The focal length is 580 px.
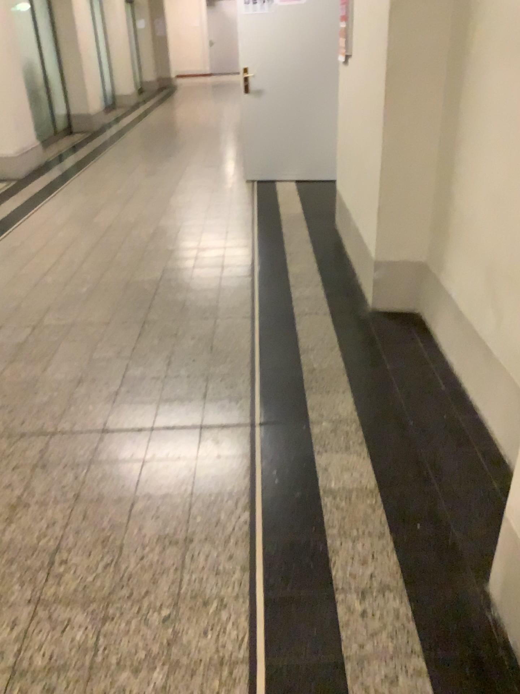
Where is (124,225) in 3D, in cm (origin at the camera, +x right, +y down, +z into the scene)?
(-116, -98, 499)

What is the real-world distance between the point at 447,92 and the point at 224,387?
1.70 metres

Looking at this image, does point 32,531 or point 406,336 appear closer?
point 32,531

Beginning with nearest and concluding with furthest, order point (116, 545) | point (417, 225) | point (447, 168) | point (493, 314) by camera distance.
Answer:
point (116, 545), point (493, 314), point (447, 168), point (417, 225)

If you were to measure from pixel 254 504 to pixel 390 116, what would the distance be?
6.22 ft

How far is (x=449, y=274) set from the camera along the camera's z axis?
264 centimetres

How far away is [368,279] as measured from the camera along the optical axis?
3293mm

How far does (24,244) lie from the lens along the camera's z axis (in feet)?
15.5

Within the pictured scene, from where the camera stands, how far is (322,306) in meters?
3.30

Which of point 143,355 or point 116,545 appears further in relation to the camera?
point 143,355

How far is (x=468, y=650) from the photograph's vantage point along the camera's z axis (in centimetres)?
147

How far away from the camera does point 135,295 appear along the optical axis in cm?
361

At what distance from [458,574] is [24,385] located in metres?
2.04

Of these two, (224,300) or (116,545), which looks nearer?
(116,545)

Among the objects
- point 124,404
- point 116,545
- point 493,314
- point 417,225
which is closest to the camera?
point 116,545

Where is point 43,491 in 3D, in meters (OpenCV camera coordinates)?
(-0.77, 0.54, 2.07)

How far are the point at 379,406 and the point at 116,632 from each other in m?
1.34

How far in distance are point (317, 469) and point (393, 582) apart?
1.73 ft

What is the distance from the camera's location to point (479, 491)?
77.4 inches

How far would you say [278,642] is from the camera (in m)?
1.51

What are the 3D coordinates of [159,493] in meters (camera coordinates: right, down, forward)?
(-0.35, 0.54, 2.02)

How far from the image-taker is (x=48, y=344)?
3082mm

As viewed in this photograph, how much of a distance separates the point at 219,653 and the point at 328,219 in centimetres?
383
